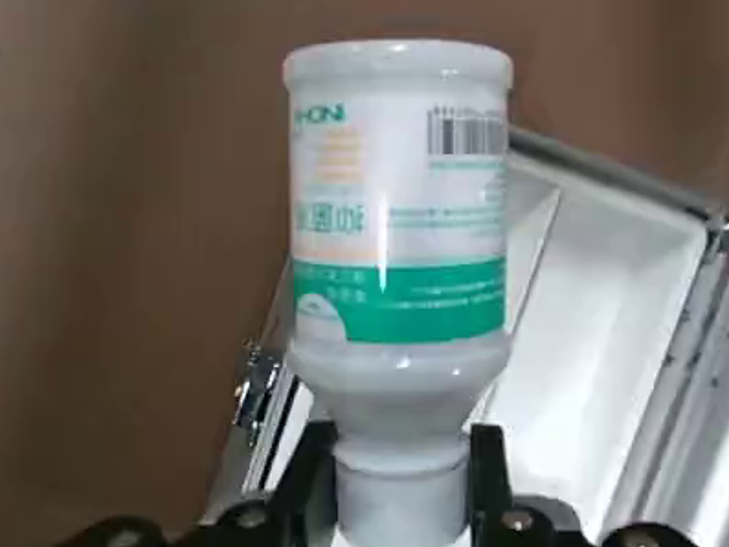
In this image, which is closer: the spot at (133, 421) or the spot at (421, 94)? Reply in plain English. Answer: The spot at (421, 94) is in front.
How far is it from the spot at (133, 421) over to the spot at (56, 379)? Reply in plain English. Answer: They're about 1.7 inches apart.
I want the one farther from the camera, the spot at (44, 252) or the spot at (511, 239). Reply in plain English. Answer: The spot at (44, 252).
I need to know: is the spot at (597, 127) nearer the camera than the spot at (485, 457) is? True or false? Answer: false
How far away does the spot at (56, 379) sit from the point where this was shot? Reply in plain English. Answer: Roughly 14.5 inches.
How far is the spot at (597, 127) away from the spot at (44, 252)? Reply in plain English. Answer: About 11.4 inches apart.
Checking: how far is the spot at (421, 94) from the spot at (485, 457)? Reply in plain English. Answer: Straight line: 2.6 inches.
